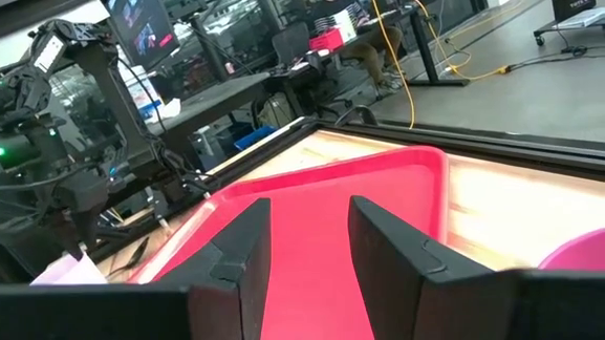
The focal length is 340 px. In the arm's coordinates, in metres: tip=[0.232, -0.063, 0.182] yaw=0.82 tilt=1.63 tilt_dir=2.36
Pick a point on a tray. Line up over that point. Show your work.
Tray: pixel (320, 220)
Where the gripper would land: below the image
Gap right in the image ≈ -0.034 m
Gap up in the image ≈ 0.325 m
Image right, in the arm's axes = (cos(yaw), sin(yaw)) = (cos(0.82), sin(0.82)) = (0.682, 0.731)
Image up, in the arm's axes = (-sin(yaw), cos(yaw)) = (-0.731, 0.682)
Move = gap right · image right + gap up · image up = -0.034 · (0.682, 0.731) + 0.325 · (-0.731, 0.682) = (-0.261, 0.197) m
New position = tip + move = (0.232, -0.063) + (-0.261, 0.197) = (-0.029, 0.134) m
Distance to move = √((-0.261)² + 0.197²) = 0.327 m
Lined up to begin with (within 0.02 m)? 0.327 ≥ 0.02, so no
